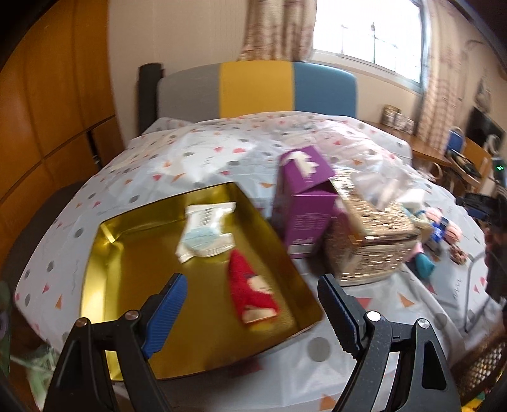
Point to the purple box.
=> <304, 203>
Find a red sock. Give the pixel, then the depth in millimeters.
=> <253, 292>, 207mm
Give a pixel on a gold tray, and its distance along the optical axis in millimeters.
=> <133, 254>, 294mm
